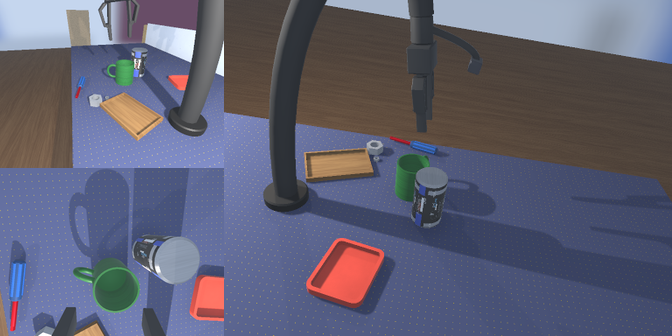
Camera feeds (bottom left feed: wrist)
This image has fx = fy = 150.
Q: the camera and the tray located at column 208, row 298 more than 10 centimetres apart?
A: yes
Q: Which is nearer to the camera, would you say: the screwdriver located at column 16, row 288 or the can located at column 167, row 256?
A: Pretty sure it's the can.
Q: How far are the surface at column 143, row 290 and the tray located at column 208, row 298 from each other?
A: ~16.1 centimetres
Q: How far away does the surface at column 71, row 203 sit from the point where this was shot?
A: Estimated at 28.8 centimetres.
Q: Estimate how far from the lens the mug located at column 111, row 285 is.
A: Depth: 31.7 centimetres.
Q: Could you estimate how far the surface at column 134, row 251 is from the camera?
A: Close to 29.4 centimetres.
